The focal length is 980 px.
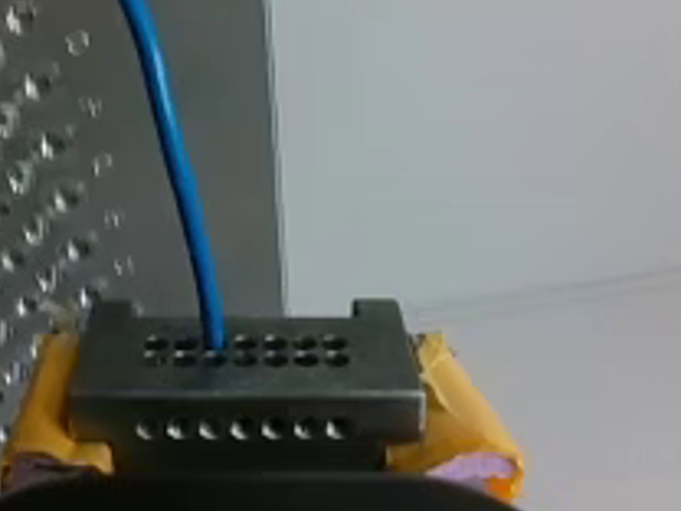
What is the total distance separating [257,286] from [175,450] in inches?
8.09

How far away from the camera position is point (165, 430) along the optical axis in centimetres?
11.1

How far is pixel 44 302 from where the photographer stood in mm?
304

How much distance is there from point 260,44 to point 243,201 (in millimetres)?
53

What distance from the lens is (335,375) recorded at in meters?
0.114

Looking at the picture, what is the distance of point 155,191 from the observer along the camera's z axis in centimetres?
28.5

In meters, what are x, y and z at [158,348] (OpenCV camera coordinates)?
(-0.022, 0.011, 0.118)

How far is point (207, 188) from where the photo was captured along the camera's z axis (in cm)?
28.8

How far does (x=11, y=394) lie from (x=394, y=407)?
0.246m

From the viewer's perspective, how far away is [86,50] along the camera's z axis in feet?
0.821

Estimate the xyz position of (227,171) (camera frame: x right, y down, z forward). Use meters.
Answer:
(-0.033, -0.024, 0.286)

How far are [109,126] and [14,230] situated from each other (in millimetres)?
46

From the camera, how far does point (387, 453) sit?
11.5 centimetres

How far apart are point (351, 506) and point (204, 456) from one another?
3.6 cm

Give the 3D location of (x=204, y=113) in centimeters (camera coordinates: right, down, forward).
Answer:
(-3.8, -4.0, 27.1)

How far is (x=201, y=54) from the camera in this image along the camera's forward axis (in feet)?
0.848

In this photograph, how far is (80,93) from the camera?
0.258 metres
